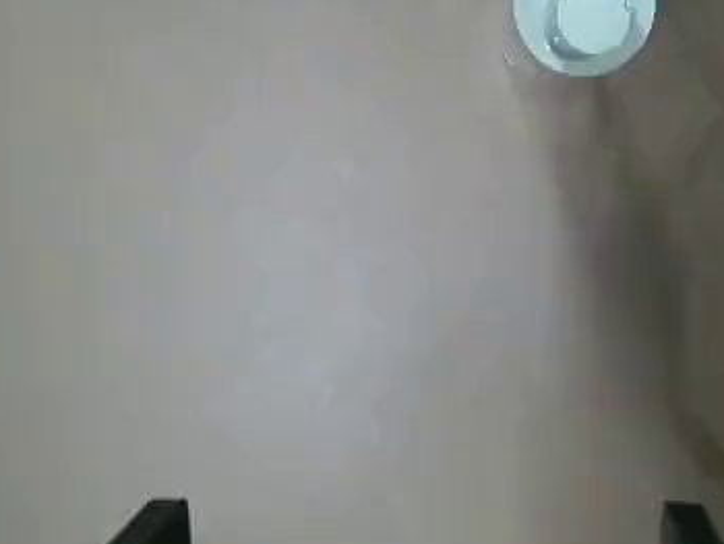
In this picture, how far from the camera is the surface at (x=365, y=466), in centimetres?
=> 62.8 cm
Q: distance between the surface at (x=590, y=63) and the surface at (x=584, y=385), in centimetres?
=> 33.0 cm
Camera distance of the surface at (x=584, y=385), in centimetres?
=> 59.2 cm
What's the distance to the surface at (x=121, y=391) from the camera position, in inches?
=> 25.1 in
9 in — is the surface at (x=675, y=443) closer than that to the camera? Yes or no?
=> no
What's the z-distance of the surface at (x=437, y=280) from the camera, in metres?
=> 0.588 m
